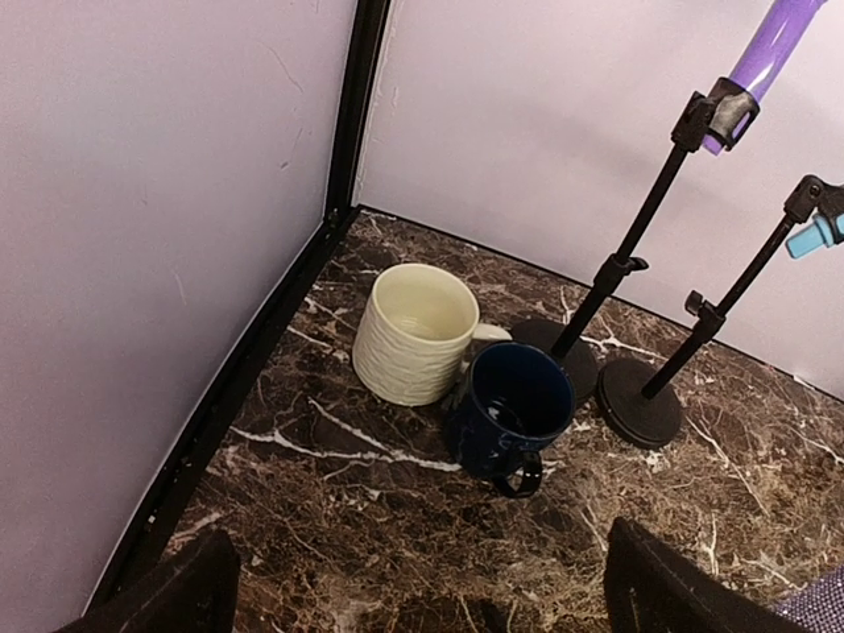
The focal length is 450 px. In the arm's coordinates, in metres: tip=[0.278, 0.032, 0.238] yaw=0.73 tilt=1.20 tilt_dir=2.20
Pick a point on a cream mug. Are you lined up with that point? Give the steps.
Cream mug: pixel (391, 361)
Spot straight below the gripper: (337, 629)
Error right in the picture ≈ 0.023 m
Error up in the picture ≈ 0.198 m
Picture right, in the arm's axes = (cos(yaw), sin(yaw)) = (cos(0.73), sin(0.73)) = (0.745, 0.667)
Picture up, in the arm's axes = (-sin(yaw), cos(yaw)) = (-0.667, 0.745)
Move = error right × picture right + error up × picture up = 0.023 × (0.745, 0.667) + 0.198 × (-0.667, 0.745) = (-0.115, 0.163) m
Target = tip + move = (0.278, 0.032) + (-0.115, 0.163) = (0.163, 0.195) m
Distance to move = √((-0.115)² + 0.163²) = 0.199 m
Lined up (within 0.02 m)? 0.199 ≥ 0.02, so no
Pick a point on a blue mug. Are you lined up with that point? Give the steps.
Blue mug: pixel (511, 405)
Spot straight below the gripper: (337, 629)
Error right in the picture ≈ 0.137 m
Error up in the picture ≈ 0.189 m
Picture right, in the arm's axes = (cos(yaw), sin(yaw)) = (cos(0.73), sin(0.73)) = (0.745, 0.667)
Picture up, in the arm's axes = (-sin(yaw), cos(yaw)) = (-0.667, 0.745)
Move = error right × picture right + error up × picture up = 0.137 × (0.745, 0.667) + 0.189 × (-0.667, 0.745) = (-0.024, 0.232) m
Target = tip + move = (0.278, 0.032) + (-0.024, 0.232) = (0.254, 0.264) m
Distance to move = √((-0.024)² + 0.232²) = 0.233 m
Lined up (within 0.02 m)? 0.233 ≥ 0.02, so no
